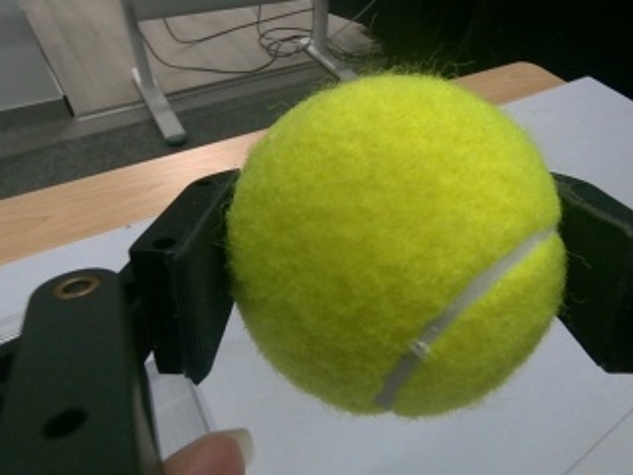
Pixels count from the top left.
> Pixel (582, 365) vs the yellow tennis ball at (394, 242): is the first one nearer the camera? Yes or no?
no
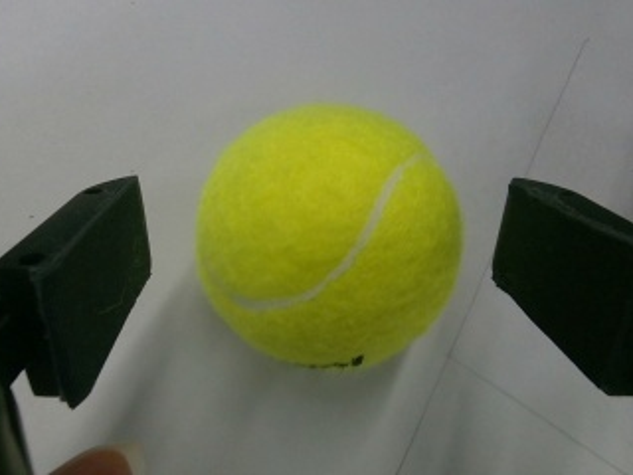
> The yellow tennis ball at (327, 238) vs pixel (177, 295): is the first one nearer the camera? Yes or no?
yes
